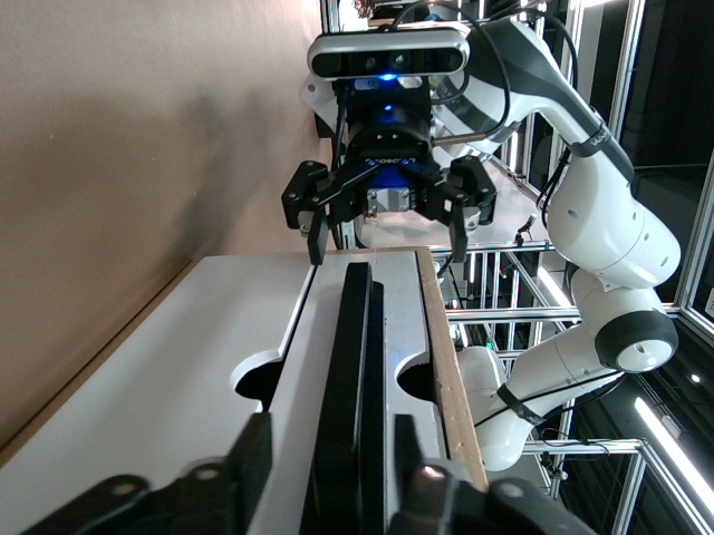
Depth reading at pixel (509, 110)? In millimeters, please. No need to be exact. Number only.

422

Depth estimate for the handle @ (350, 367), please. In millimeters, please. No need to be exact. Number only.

176

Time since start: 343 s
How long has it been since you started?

343 seconds.

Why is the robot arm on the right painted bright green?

It isn't green; the arm is white with grey parts.

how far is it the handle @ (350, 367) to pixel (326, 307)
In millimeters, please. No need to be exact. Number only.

116

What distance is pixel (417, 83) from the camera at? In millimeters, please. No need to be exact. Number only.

327

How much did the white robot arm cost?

I can't tell from the photo.

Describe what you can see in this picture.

A white robot arm with a black gripper and a camera reaches over a white panelled object with rounded cutouts, with another black gripper in the foreground and a metal frame behind.

